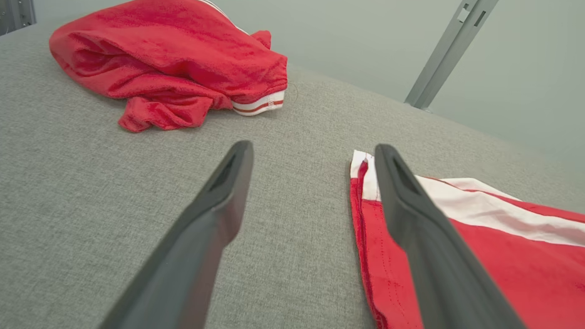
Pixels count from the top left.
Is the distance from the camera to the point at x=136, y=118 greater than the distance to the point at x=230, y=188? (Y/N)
Y
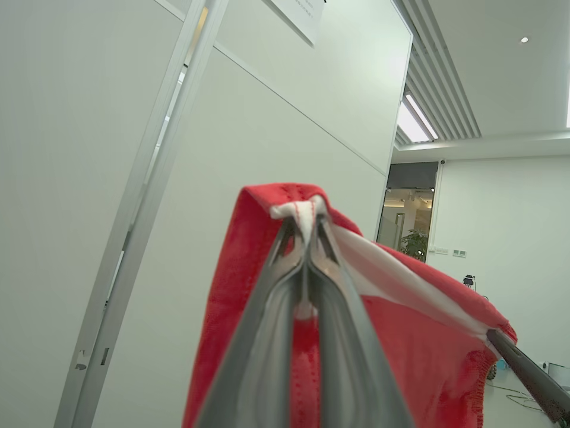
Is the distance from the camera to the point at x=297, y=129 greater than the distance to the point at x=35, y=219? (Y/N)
Y
